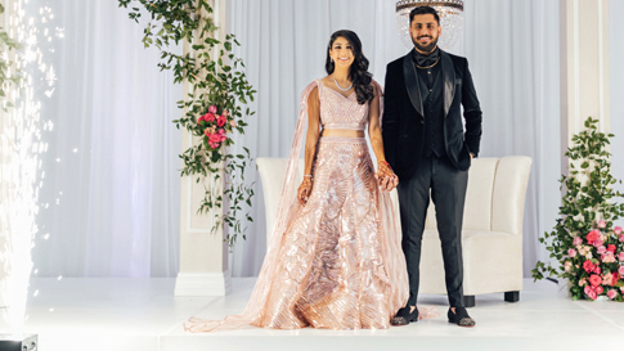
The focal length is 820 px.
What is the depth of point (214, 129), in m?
5.410
